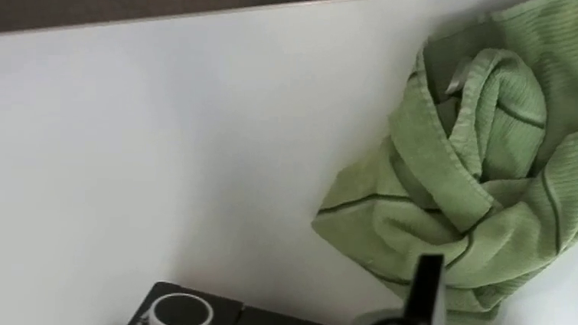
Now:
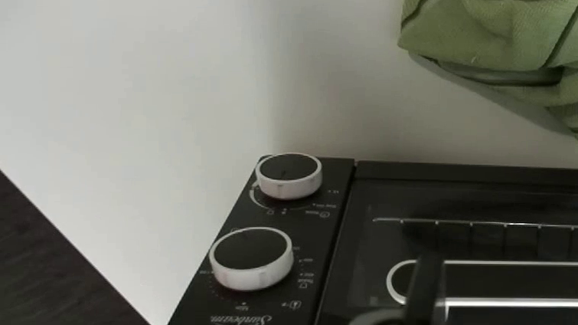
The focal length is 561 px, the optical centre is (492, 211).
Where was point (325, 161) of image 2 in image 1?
[216, 304]
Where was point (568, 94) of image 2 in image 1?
hidden
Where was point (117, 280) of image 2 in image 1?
out of view
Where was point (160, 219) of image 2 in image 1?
[29, 308]
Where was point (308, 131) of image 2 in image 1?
[208, 267]
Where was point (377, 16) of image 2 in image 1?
[300, 197]
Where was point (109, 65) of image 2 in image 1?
[35, 171]
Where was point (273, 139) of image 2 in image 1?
[173, 266]
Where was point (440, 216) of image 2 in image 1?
out of view
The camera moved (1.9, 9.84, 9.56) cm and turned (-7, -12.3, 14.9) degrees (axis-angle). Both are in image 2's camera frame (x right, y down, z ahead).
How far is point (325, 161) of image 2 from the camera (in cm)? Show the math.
Match in image 1: (216, 304)
Lens distortion: small
Without the rotation = (216, 304) rotated by (7, 12.3, -14.9) degrees = (377, 278)
Disparity in y = 278 - 161 = 117 px
Pixels from centre = 278 - 211 = 67 px
Depth = (focal length * move down - pixels from centre * move ahead) / disparity = (561 * 9.84 - 67 * 9.56) / 117 = (5520.24 - 640.52) / 117 = 4879.72 / 117 = 41.7 cm
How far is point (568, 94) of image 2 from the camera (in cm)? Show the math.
Match in image 1: hidden, so can't triangulate
Depth ~ 39.4 cm
